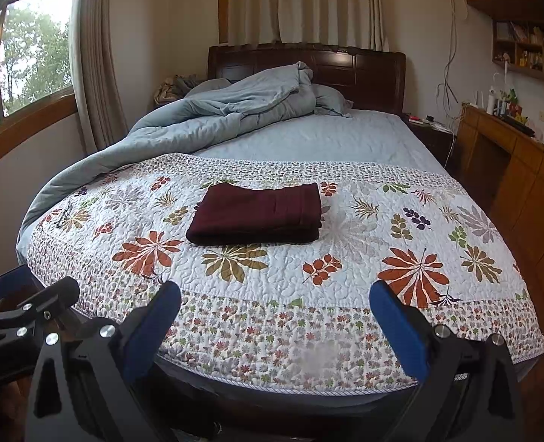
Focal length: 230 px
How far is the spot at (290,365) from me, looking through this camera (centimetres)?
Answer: 31.4 centimetres
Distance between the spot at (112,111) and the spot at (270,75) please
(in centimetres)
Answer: 118.7 centimetres
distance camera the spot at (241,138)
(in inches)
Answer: 45.3 inches
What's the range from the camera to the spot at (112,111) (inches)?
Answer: 48.4 inches
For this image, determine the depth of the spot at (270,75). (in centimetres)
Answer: 141.9 centimetres
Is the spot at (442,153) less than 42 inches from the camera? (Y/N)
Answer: N
